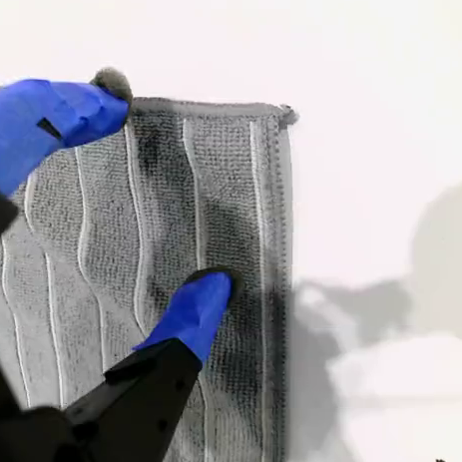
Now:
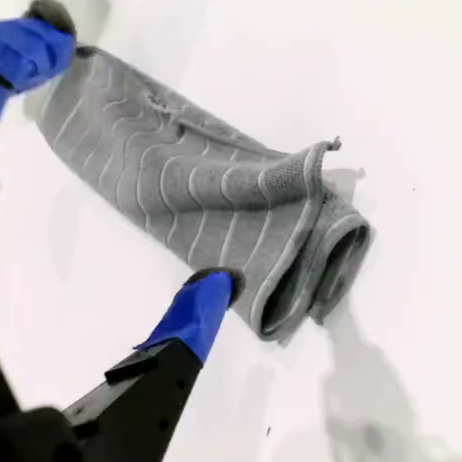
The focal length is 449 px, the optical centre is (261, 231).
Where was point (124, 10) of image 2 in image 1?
out of view
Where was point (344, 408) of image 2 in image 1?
out of view
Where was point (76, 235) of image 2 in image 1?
out of view
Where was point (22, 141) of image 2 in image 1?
out of view
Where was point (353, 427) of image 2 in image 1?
out of view
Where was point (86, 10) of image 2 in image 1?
out of view
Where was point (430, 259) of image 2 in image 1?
out of view
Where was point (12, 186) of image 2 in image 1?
out of view
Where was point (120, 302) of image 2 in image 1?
out of view
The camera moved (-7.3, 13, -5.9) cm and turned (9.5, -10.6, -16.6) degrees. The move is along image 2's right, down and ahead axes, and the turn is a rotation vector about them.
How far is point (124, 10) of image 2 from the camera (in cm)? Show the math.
Match in image 1: out of view, so can't triangulate
Depth: about 38.2 cm
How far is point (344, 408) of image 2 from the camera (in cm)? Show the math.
Match in image 1: out of view, so can't triangulate
Depth: about 24.0 cm
